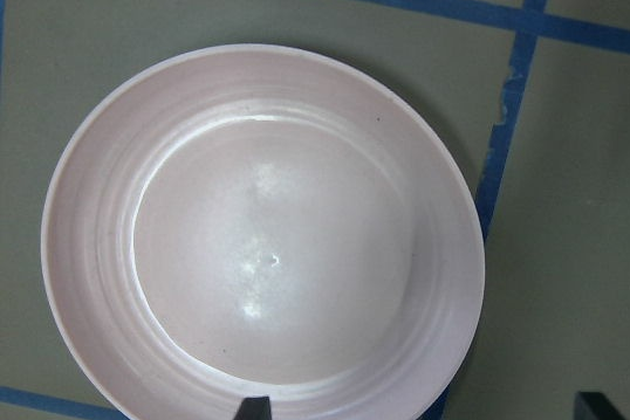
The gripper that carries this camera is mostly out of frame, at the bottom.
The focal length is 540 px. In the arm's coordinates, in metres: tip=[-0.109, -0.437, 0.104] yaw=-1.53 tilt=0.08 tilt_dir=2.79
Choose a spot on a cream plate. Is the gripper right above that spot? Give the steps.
Cream plate: at (261, 224)
Spot straight below the gripper: (411, 291)
Offset right in the picture ≈ -0.073 m
Offset up in the picture ≈ 0.035 m
Picture right, in the arm's axes = (cos(yaw), sin(yaw)) = (cos(-1.53), sin(-1.53)) = (0.041, -0.999)
Picture up, in the arm's axes = (-sin(yaw), cos(yaw)) = (0.999, 0.041)
Move = offset right × picture right + offset up × picture up = -0.073 × (0.041, -0.999) + 0.035 × (0.999, 0.041) = (0.032, 0.074) m
Goal = tip + move = (-0.109, -0.437) + (0.032, 0.074) = (-0.077, -0.363) m
Distance to move = √(0.032² + 0.074²) = 0.081 m
Lined up (within 0.02 m)? 0.081 ≥ 0.02, so no
